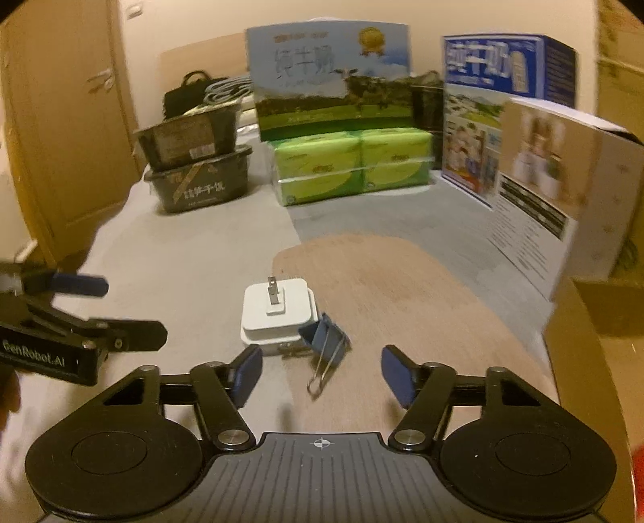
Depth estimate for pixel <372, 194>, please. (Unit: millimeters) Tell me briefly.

465 millimeters or so.

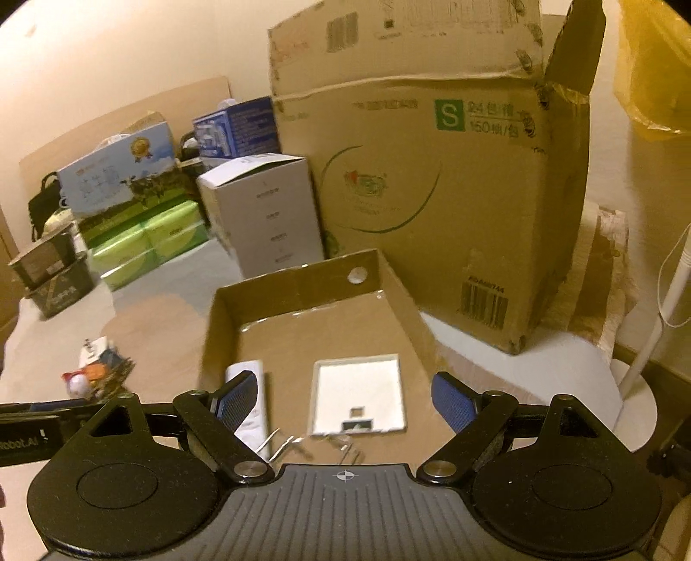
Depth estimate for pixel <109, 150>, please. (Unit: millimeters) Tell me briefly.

496 millimeters or so.

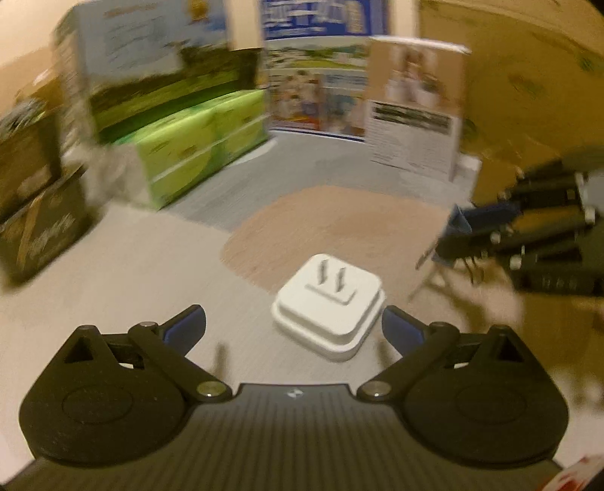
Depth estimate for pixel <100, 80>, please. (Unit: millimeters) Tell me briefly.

240 millimeters or so.

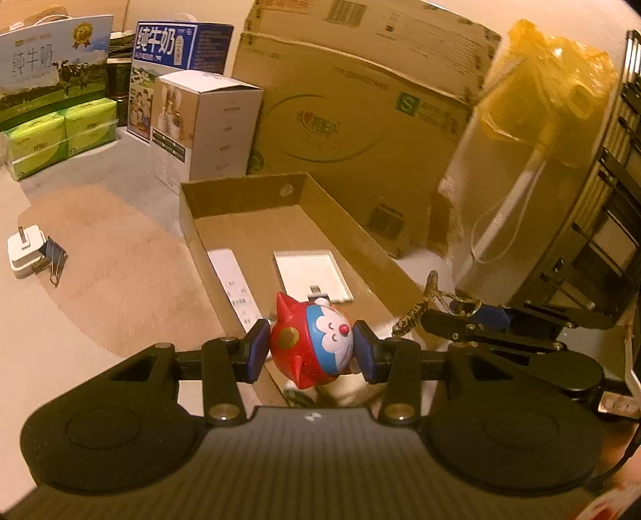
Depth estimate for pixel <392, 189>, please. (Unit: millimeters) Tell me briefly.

432 millimeters or so.

